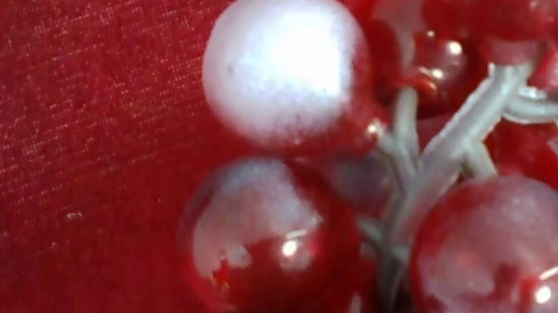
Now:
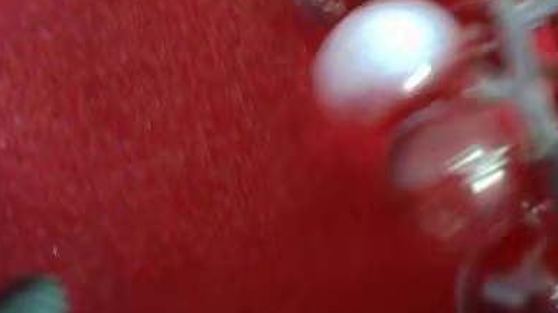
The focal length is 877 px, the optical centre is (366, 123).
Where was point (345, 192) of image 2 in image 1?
hidden
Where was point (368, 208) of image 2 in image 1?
hidden
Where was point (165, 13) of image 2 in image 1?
out of view
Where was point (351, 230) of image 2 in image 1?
hidden
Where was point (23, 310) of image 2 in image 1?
on the gripper
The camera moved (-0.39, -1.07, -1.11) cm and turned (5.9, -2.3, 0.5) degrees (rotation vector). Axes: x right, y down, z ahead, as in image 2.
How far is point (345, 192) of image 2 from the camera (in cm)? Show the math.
In image 1: hidden, so can't triangulate
Depth by eye ~ 19.9 cm
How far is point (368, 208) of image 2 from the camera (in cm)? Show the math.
In image 1: hidden, so can't triangulate
Depth by eye ~ 19.9 cm
